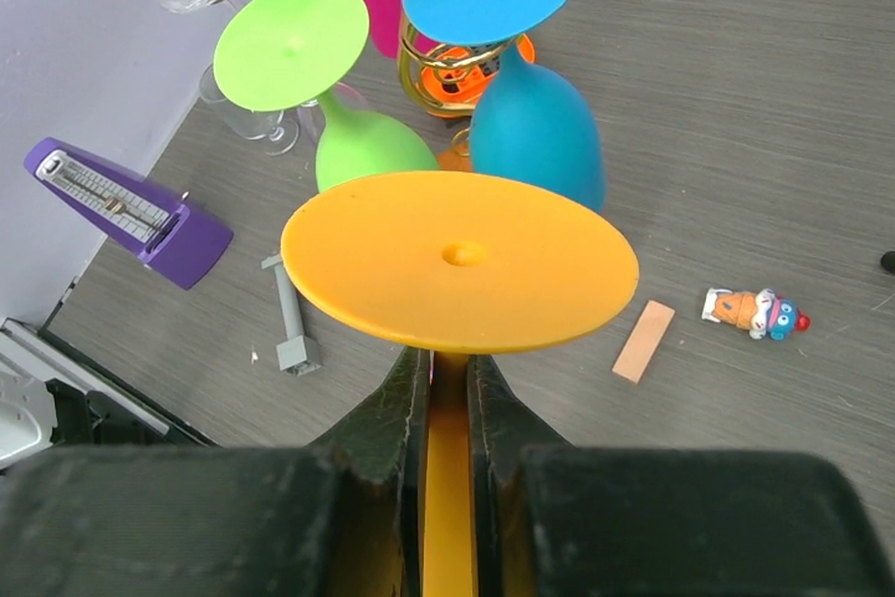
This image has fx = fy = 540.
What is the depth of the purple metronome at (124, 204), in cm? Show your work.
Actual size ≈ 7.1 cm
Endpoints: (106, 233), (142, 177)
Apparent size = √((142 - 106)² + (233 - 177)²) = 67 px
Depth = focal length × actual size / apparent size = 540 × 7.1 / 67 = 57.2 cm
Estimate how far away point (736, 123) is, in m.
0.537
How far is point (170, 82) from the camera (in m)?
0.817
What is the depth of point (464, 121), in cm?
62.8
